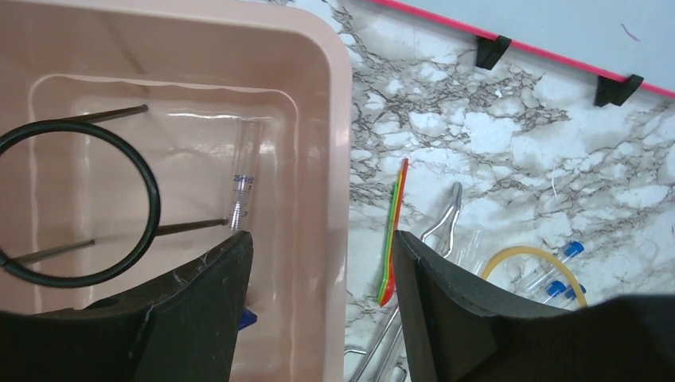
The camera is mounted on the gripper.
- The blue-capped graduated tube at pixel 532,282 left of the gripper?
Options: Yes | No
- No
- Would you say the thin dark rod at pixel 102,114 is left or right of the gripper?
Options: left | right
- left
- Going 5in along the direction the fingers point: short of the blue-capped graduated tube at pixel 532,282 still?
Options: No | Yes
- No
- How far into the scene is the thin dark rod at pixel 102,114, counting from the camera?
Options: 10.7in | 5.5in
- 10.7in
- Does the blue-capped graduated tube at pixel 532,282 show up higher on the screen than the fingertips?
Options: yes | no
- no
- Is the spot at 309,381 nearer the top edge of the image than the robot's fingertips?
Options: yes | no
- no
